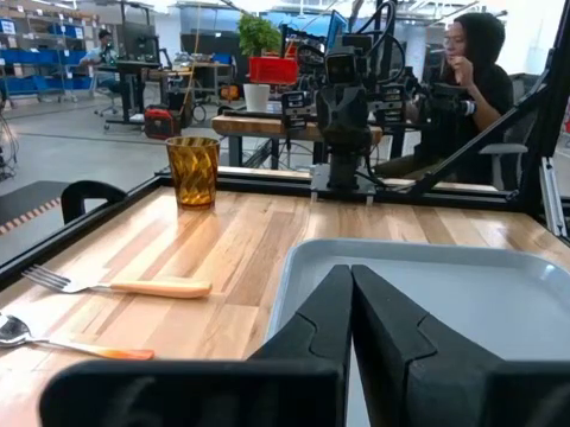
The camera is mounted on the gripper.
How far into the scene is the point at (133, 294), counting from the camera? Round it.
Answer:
0.44 metres
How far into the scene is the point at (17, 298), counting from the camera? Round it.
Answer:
0.43 metres
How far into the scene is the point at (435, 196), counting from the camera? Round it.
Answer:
0.74 metres
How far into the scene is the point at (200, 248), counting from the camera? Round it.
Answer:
0.55 metres
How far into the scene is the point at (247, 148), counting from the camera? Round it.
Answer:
2.47 metres
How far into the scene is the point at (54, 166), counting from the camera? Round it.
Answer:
4.04 metres
